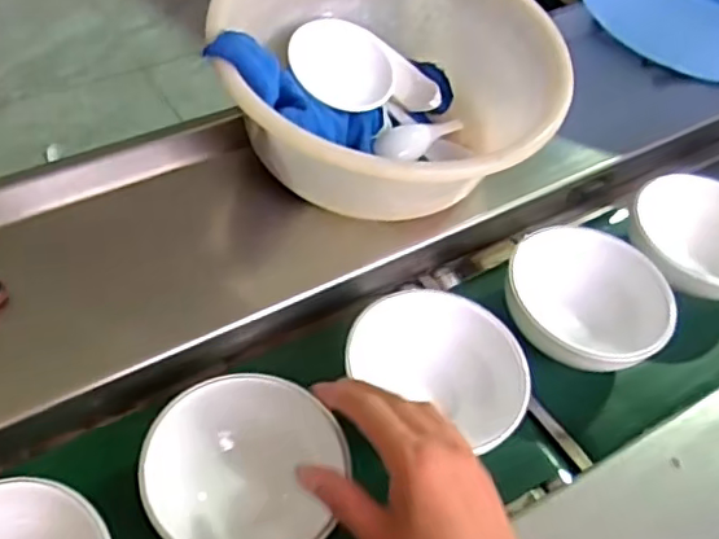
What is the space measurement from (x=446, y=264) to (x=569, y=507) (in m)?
0.226

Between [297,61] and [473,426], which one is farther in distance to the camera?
[297,61]

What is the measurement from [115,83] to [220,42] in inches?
66.75

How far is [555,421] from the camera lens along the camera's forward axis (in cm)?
52.6

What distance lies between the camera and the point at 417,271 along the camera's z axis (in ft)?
1.948

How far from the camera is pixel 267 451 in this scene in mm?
440

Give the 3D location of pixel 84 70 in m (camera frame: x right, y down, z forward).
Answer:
(-0.772, -0.559, 1.958)

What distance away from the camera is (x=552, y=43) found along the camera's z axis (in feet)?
1.832

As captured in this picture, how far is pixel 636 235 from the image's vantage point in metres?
0.592

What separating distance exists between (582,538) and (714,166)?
43.7cm

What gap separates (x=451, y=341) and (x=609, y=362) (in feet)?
0.367

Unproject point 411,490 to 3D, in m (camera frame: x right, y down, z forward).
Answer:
(0.024, 0.105, 0.351)

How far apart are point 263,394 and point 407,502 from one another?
12.9 centimetres

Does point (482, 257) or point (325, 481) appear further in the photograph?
point (482, 257)

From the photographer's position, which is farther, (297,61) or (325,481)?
(297,61)

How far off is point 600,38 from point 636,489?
0.493 meters

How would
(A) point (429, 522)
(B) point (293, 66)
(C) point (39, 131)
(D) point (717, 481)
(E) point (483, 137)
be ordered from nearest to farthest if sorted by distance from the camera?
(A) point (429, 522), (D) point (717, 481), (B) point (293, 66), (E) point (483, 137), (C) point (39, 131)

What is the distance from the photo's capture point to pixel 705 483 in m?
0.469

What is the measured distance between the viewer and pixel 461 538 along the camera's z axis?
1.110 ft

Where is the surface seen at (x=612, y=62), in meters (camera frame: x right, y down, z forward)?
(0.258, -0.213, 0.762)

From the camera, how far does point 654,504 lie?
1.483ft

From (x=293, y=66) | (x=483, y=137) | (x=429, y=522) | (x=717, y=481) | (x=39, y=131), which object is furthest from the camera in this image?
(x=39, y=131)

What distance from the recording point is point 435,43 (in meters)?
0.648
